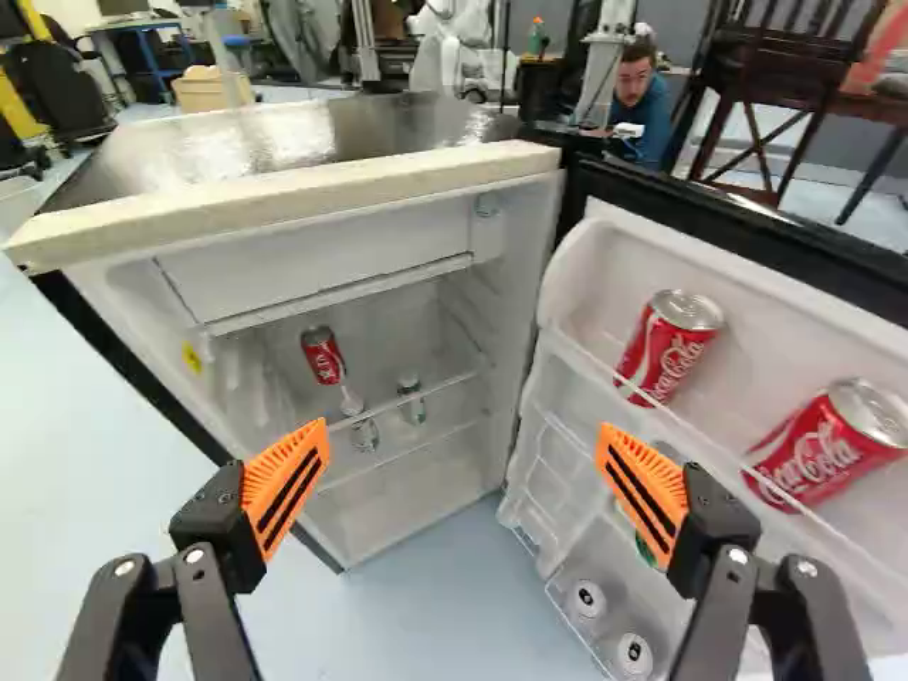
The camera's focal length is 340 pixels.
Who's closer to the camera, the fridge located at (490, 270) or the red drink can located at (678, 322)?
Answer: red drink can
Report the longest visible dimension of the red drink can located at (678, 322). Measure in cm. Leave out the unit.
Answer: 10.9
